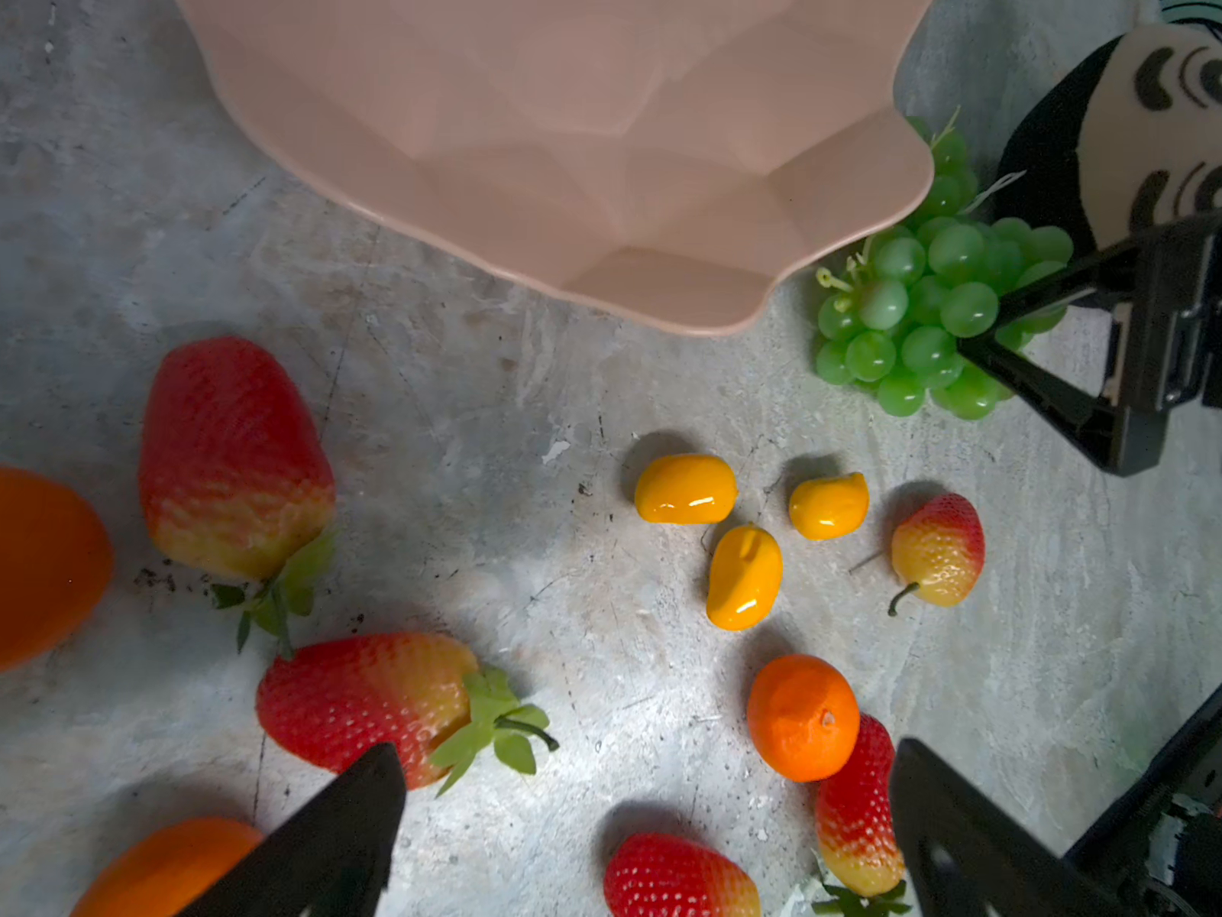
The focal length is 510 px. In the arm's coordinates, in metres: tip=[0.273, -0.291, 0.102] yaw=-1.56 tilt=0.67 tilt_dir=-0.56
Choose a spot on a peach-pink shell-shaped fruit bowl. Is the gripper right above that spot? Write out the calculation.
Peach-pink shell-shaped fruit bowl: pixel (641, 154)
Where the gripper would land: (544, 645)
Gap right in the image: about 0.031 m
Gap up in the image: about 0.169 m
Image right, in the arm's axes = (cos(yaw), sin(yaw)) = (cos(-1.56), sin(-1.56)) = (0.011, -1.000)
Image up, in the arm's axes = (-sin(yaw), cos(yaw)) = (1.000, 0.011)
Move = gap right * image right + gap up * image up = 0.031 * (0.011, -1.000) + 0.169 * (1.000, 0.011) = (0.169, -0.029) m
Goal = tip + move = (0.273, -0.291) + (0.169, -0.029) = (0.442, -0.320) m
Distance to move = sqrt(0.169^2 + (-0.029)^2) = 0.171 m
Lined up (within 0.02 m)? 0.171 >= 0.02, so no
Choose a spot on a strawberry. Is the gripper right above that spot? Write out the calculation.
Strawberry: pixel (667, 876)
Where the gripper would land: (544, 645)
Gap right in the image: about 0.038 m
Gap up in the image: about -0.070 m
Image right, in the arm's axes = (cos(yaw), sin(yaw)) = (cos(-1.56), sin(-1.56)) = (0.011, -1.000)
Image up, in the arm's axes = (-sin(yaw), cos(yaw)) = (1.000, 0.011)
Move = gap right * image right + gap up * image up = 0.038 * (0.011, -1.000) + (-0.070) * (1.000, 0.011) = (-0.070, -0.039) m
Goal = tip + move = (0.273, -0.291) + (-0.070, -0.039) = (0.203, -0.330) m
Distance to move = sqrt((-0.070)^2 + (-0.039)^2) = 0.080 m
Lined up (within 0.02 m)? 0.080 >= 0.02, so no
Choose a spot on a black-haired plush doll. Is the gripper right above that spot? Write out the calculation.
Black-haired plush doll: pixel (1145, 144)
Where the gripper would land: (544, 645)
Gap right in the image: about 0.253 m
Gap up in the image: about 0.197 m
Image right, in the arm's axes = (cos(yaw), sin(yaw)) = (cos(-1.56), sin(-1.56)) = (0.011, -1.000)
Image up, in the arm's axes = (-sin(yaw), cos(yaw)) = (1.000, 0.011)
Move = gap right * image right + gap up * image up = 0.253 * (0.011, -1.000) + 0.197 * (1.000, 0.011) = (0.200, -0.251) m
Goal = tip + move = (0.273, -0.291) + (0.200, -0.251) = (0.473, -0.542) m
Distance to move = sqrt(0.200^2 + (-0.251)^2) = 0.321 m
Lined up (within 0.02 m)? 0.321 >= 0.02, so no
